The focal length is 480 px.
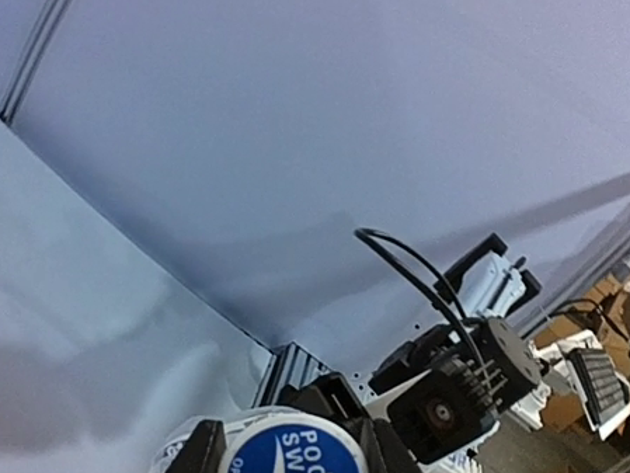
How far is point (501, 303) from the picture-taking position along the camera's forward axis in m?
0.47

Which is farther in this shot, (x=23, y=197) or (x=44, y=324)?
(x=23, y=197)

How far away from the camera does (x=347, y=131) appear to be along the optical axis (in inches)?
29.15

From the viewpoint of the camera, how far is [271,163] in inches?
30.64

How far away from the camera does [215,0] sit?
683 mm

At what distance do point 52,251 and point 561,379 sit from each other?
3.189ft

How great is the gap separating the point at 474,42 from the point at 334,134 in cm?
26.4

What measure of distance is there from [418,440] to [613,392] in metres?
0.86

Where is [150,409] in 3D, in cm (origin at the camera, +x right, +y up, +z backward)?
(-22.0, -23.9, -60.0)

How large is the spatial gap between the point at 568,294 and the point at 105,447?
770 mm

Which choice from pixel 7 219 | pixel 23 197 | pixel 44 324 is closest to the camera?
pixel 44 324

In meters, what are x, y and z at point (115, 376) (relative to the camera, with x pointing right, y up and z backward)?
(-0.268, -0.196, -0.597)

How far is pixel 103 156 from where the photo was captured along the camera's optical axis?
81.7 centimetres

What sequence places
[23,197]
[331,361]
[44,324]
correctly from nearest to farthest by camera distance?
[44,324] → [23,197] → [331,361]

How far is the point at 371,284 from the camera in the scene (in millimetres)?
842

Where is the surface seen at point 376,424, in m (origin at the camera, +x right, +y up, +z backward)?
(0.013, -0.039, -0.093)

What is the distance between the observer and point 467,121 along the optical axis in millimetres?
706

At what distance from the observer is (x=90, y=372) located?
57.2cm

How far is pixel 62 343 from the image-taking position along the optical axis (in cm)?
57.0

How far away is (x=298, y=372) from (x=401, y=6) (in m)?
0.65

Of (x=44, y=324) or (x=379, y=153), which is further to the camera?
(x=379, y=153)

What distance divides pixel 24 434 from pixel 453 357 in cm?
49.4

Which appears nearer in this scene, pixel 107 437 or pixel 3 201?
pixel 107 437
